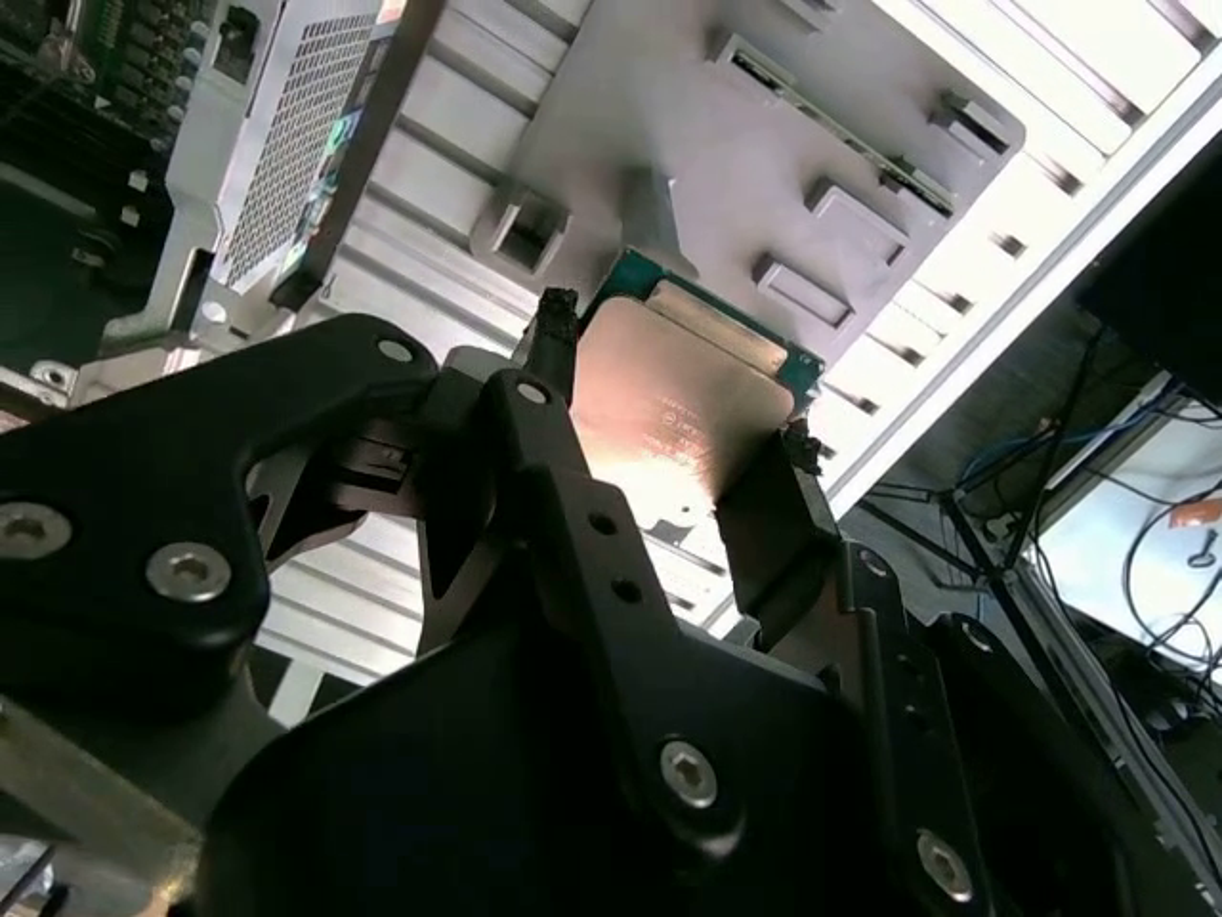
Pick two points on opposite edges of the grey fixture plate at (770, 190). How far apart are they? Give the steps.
Real span ~ 21.5 cm
Opposite edges: (560, 73), (921, 260)
Span in the image = sqrt((921 - 560)**2 + (260 - 73)**2) = 407 px
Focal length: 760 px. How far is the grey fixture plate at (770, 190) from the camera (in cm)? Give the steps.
Distance = focal length * real span / span in the image = 760 * 21.5 / 407 = 40.1 cm
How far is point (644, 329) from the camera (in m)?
0.14
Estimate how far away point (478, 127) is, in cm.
38.7
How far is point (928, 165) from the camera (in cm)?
38.6
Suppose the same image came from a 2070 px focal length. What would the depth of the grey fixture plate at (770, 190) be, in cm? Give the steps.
Distance = focal length * real span / span in the image = 2070 * 21.5 / 407 = 109.3 cm
